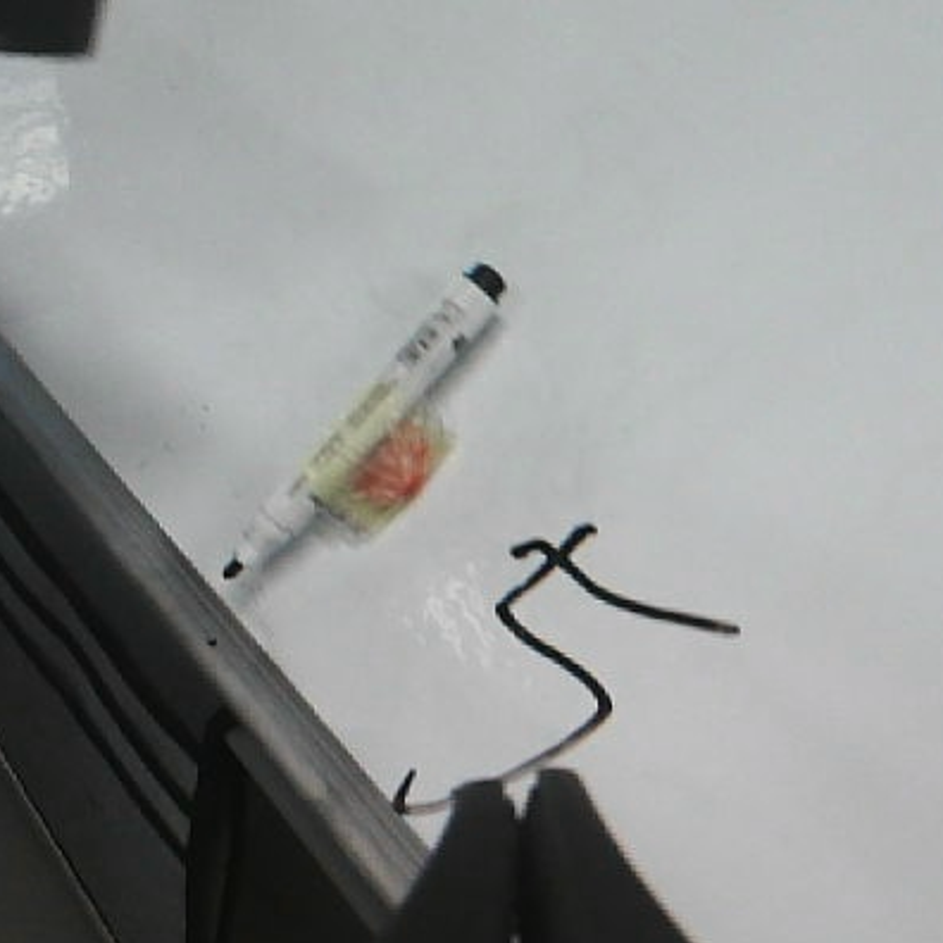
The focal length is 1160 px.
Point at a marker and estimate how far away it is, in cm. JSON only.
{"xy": [470, 303], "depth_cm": 37.7}
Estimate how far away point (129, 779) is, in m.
0.604
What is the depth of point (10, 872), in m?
1.206
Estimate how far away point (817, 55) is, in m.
0.375
